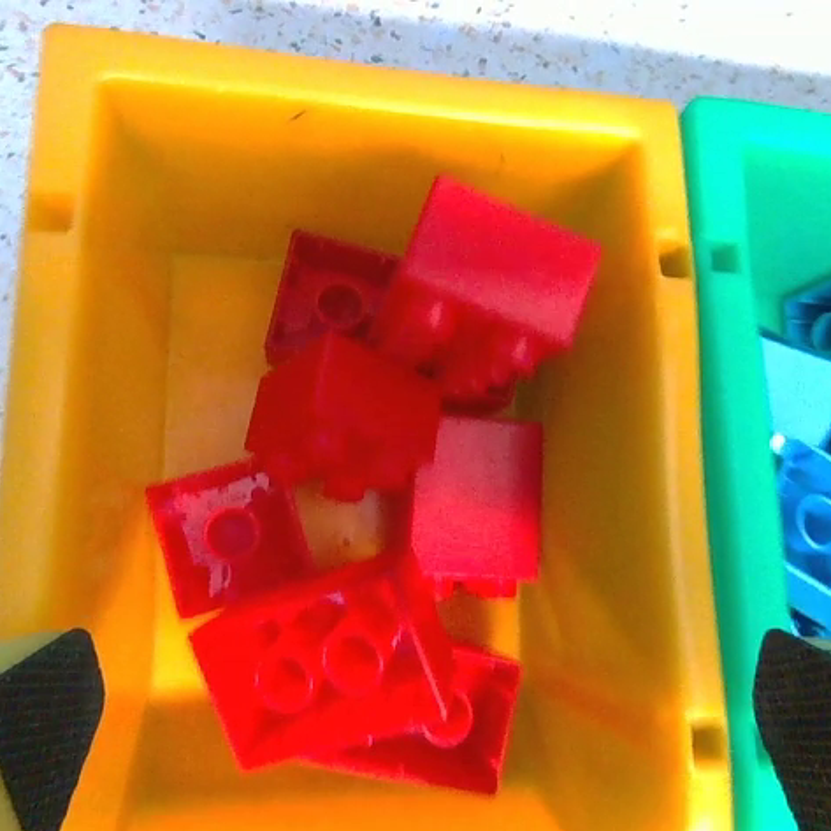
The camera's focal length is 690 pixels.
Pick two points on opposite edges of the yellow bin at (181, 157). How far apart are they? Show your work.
True size ≈ 11.9 cm
Edge pixels: (6, 434), (698, 434)
Apparent size = 698 − 6 = 692 px
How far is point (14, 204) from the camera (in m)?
0.19
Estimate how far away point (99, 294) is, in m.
0.12
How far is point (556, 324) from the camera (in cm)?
12.8
